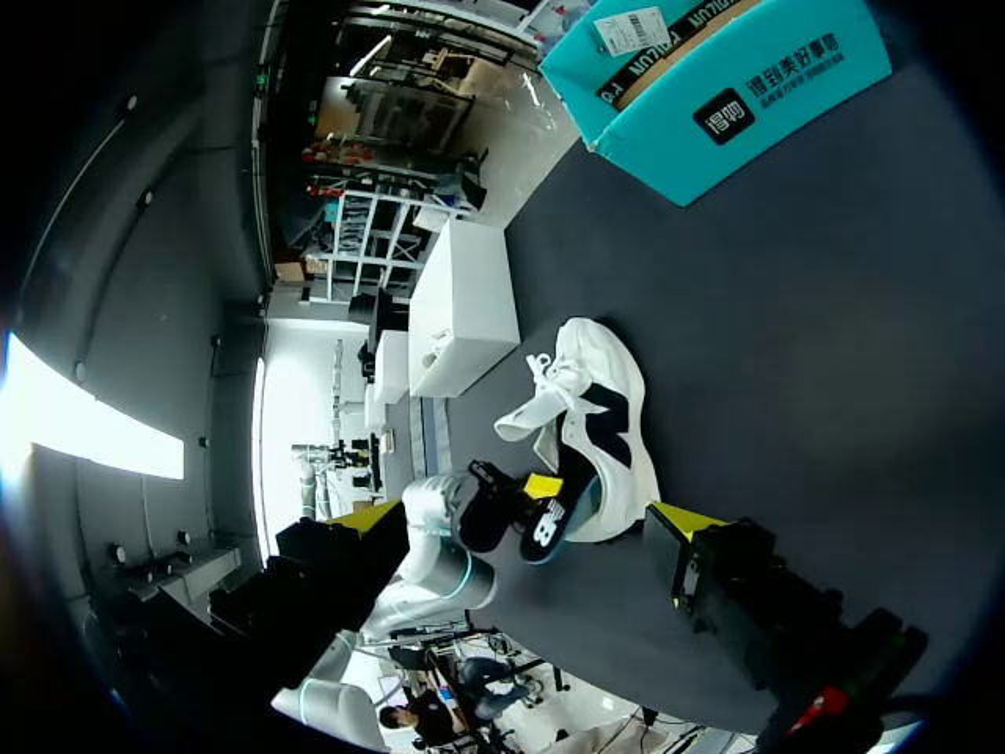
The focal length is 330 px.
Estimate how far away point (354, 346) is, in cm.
441.9
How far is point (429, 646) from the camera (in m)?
1.700
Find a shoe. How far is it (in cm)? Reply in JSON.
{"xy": [584, 409], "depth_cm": 36.6}
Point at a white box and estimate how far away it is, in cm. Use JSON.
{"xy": [462, 310], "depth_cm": 59.3}
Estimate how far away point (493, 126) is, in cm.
288.7
